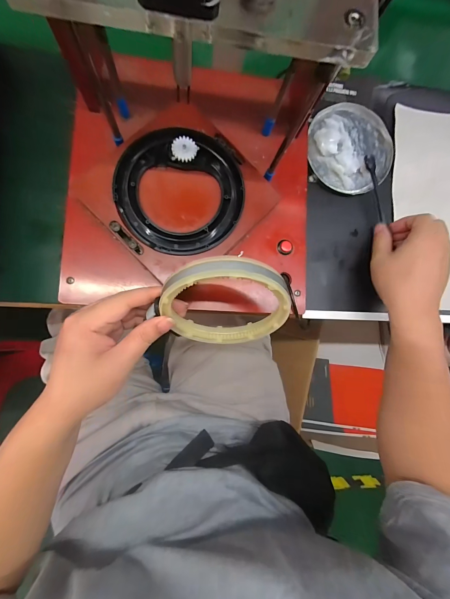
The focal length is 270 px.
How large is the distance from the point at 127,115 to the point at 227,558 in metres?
0.463

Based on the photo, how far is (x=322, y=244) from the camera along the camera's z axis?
385 millimetres

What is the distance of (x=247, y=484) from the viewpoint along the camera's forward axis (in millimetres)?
363

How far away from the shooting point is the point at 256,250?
1.085ft

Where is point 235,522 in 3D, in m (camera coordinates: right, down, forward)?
(0.012, 0.264, 0.325)

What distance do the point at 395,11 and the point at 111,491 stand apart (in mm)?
1101

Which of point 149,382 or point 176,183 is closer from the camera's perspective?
point 176,183

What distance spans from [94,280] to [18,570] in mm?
298

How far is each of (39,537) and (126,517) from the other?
0.087 m

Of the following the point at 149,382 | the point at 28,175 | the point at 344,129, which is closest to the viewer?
the point at 28,175

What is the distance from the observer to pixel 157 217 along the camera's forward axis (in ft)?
0.942

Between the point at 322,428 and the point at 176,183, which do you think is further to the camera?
the point at 322,428

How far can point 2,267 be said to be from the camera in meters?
0.343

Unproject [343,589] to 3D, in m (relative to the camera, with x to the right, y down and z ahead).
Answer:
(0.093, 0.227, 0.215)

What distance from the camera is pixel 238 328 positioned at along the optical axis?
1.055 ft

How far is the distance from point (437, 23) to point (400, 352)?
755 mm

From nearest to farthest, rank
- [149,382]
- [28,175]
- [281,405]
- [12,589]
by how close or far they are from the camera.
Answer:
[12,589]
[28,175]
[281,405]
[149,382]

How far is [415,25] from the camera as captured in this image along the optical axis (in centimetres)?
62.3

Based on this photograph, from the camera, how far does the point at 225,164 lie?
0.967 ft

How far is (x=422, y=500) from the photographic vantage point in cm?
27.3

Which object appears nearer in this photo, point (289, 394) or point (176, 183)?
point (176, 183)

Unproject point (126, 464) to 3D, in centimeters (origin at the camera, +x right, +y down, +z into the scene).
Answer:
(-14.4, 24.2, 40.4)

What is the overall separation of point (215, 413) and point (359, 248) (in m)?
0.352
